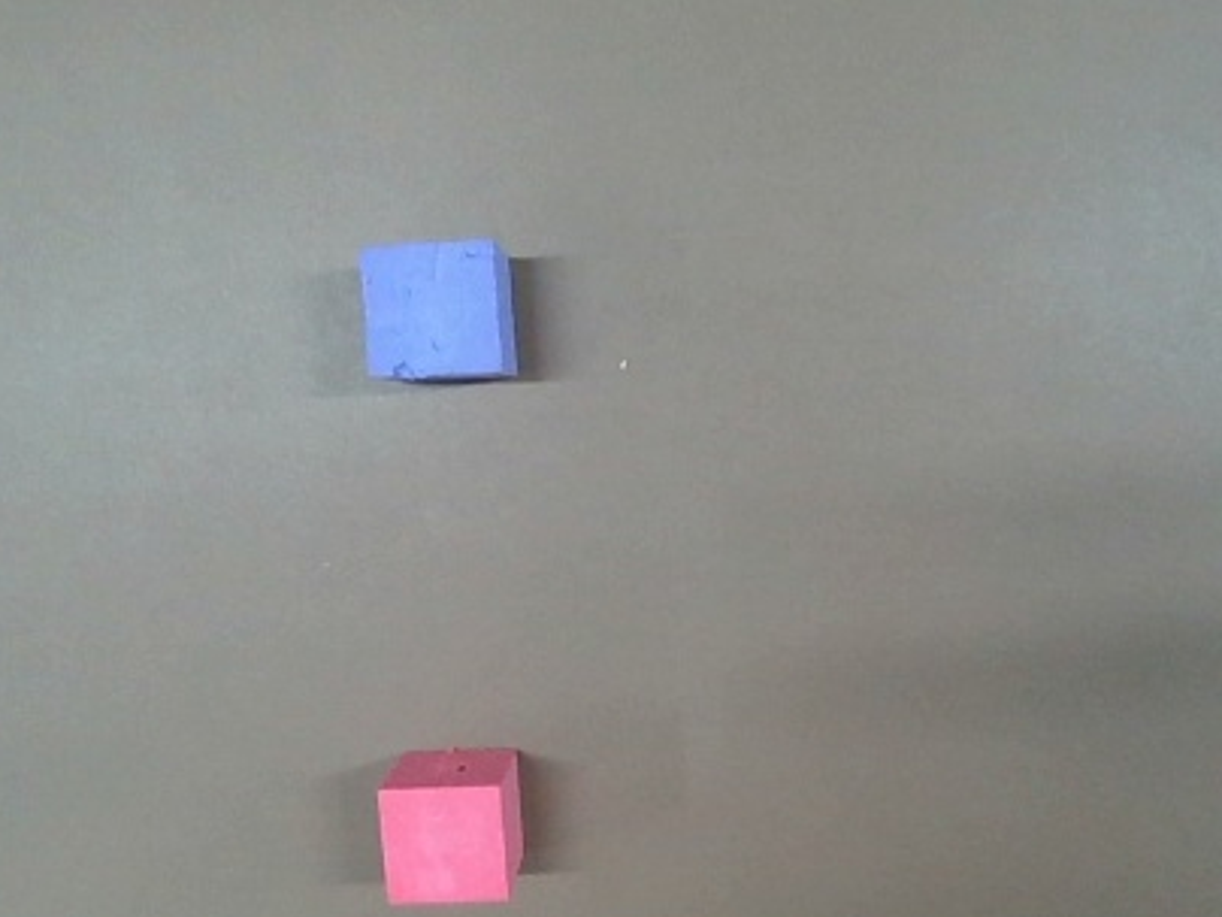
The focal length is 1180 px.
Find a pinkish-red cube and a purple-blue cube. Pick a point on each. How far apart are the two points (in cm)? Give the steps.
Pinkish-red cube: at (452, 803), depth ~ 56.4 cm
Purple-blue cube: at (434, 295), depth ~ 52.8 cm
Difference across the image ~ 23.5 cm
Depth difference = 56.4 - 52.8 = 3.6 cm
Distance = sqrt(difference across the image**2 + depth difference**2) = sqrt(23.5**2 + 3.6**2) = 23.8 cm
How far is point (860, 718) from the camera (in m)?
0.616
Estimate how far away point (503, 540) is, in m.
0.602
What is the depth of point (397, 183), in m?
0.574
